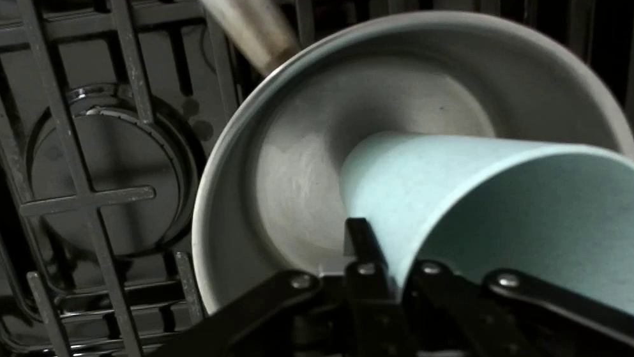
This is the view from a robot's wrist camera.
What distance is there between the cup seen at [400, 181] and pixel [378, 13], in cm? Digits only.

14.3

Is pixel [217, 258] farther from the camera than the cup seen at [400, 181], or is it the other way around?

pixel [217, 258]

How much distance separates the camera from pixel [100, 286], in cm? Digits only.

34.3

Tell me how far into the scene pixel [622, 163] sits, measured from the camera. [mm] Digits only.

147

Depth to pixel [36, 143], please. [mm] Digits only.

300

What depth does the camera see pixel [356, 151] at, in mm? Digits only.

273

